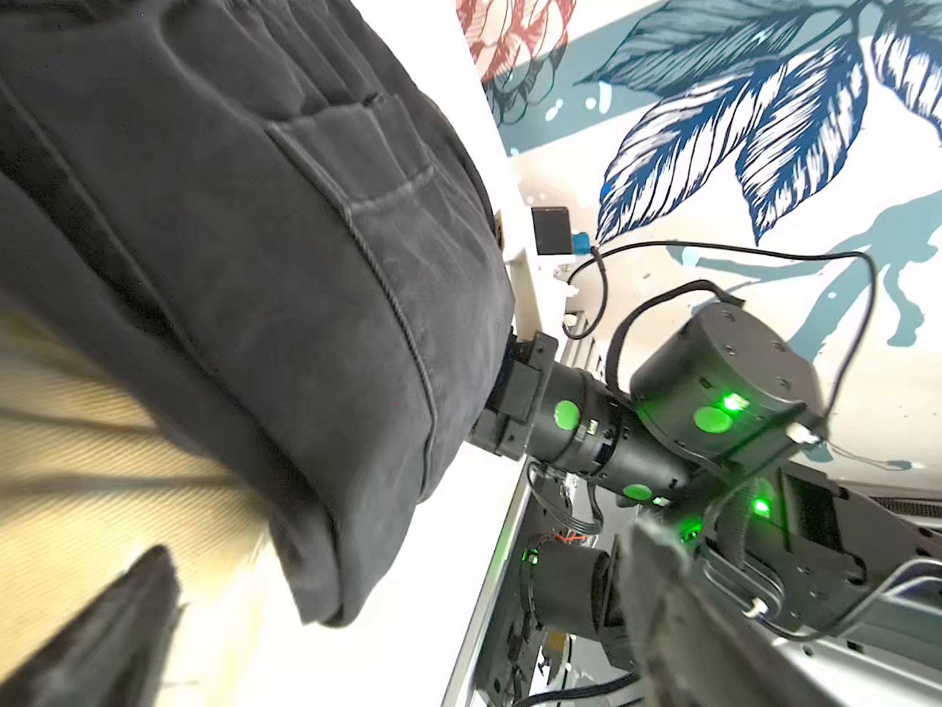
Q: How far in front of the end effector tip, along its axis, is the black trousers at (x=231, y=116)?
a) 6.1 cm
b) 8.7 cm
A: b
Q: In which direction and by how much should the end effector translate sideways to align with the black trousers at (x=231, y=116)?
a) 5.1 cm to the left
b) 5.1 cm to the right
A: a
Q: Is the black trousers at (x=231, y=116) higher or lower than the gripper's aim point in the wrist camera, and by what distance?
a) 6.6 cm up
b) 6.6 cm down
A: a
